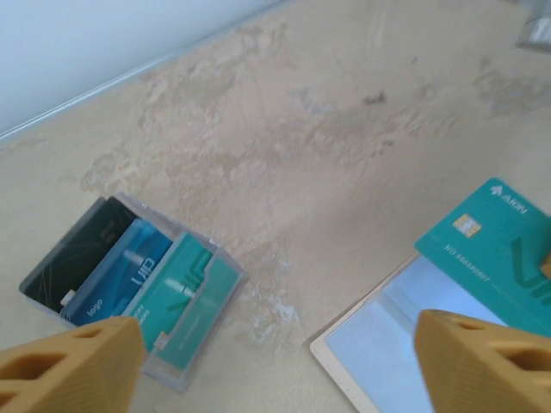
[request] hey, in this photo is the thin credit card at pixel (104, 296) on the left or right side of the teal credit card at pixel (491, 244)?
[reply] left
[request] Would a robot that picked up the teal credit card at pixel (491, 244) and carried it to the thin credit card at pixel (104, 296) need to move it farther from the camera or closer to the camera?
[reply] farther
